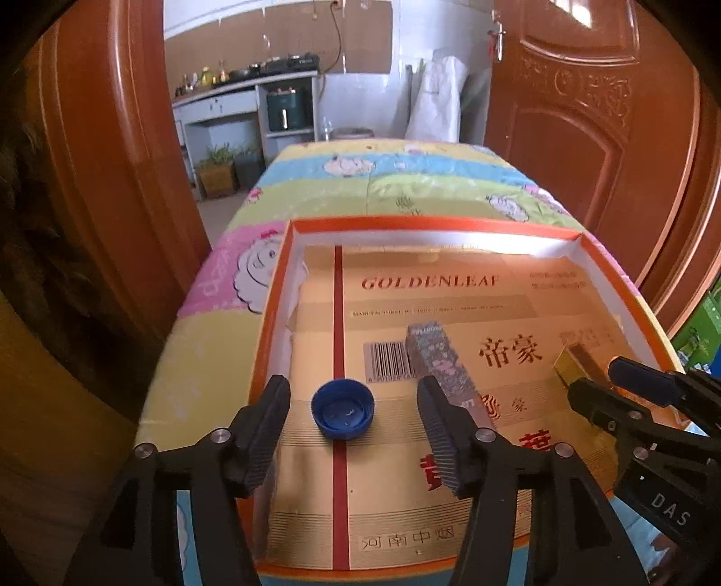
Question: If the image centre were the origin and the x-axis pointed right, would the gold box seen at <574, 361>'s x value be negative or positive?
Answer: positive

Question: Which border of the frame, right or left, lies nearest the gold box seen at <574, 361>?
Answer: right

